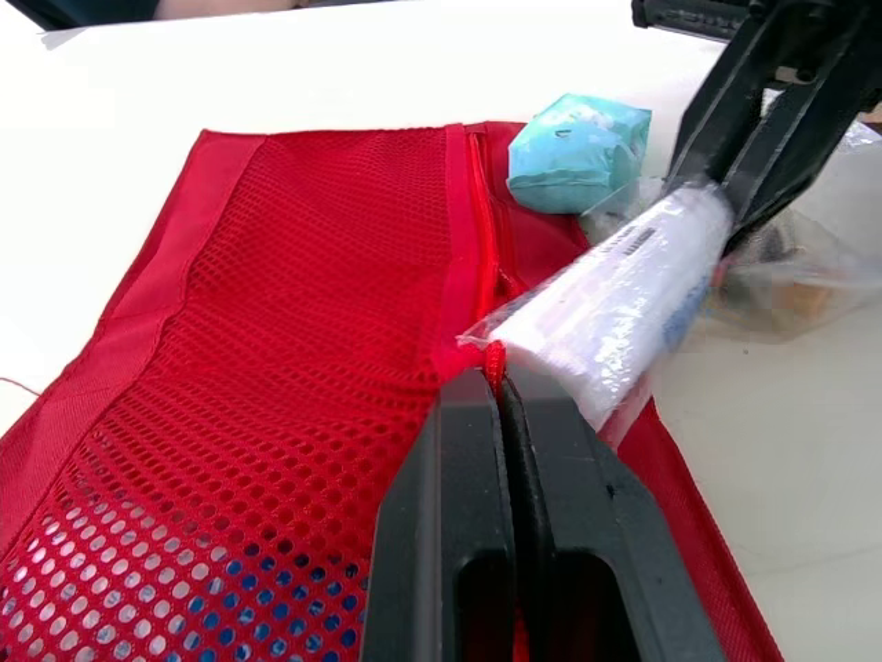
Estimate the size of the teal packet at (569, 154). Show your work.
Actual span: about 5.2 cm
Opposite edges: (510, 146), (641, 165)
Span in pixels = sqrt((641 - 510)^2 + (165 - 146)^2) = 132 px
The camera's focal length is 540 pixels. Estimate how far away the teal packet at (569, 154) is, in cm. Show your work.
Distance = focal length * actual span / span in pixels = 540 * 5.2 / 132 = 21.3 cm
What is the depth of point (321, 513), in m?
0.11
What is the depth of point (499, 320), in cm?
11.5
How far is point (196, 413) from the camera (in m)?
0.14
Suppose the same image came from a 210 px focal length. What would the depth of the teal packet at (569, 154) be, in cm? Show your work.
Distance = focal length * actual span / span in pixels = 210 * 5.2 / 132 = 8.3 cm
